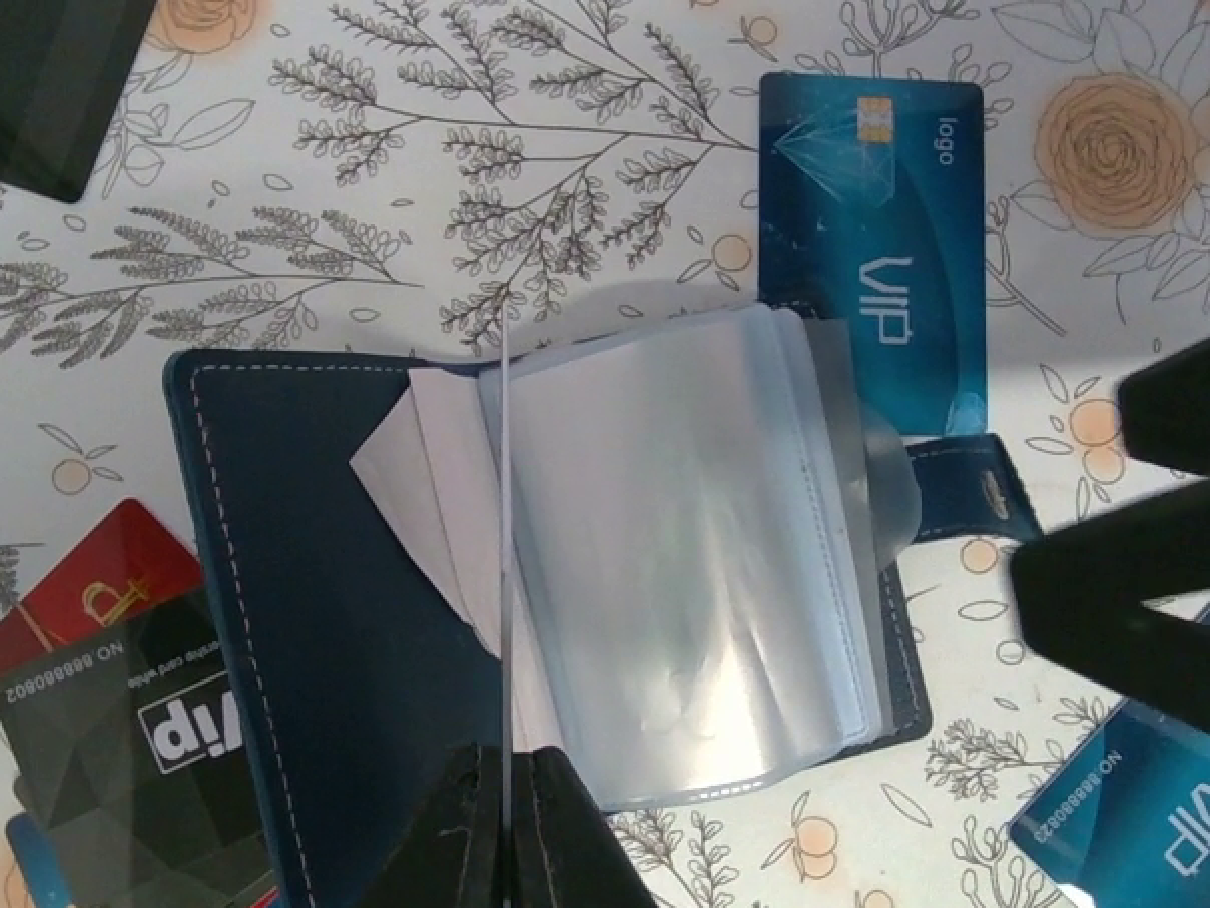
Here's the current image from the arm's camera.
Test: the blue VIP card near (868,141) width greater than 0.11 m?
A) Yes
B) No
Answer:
B
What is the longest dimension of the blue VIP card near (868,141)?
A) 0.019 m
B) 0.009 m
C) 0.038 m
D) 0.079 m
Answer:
D
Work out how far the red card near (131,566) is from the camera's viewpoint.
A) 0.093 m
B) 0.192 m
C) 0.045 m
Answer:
B
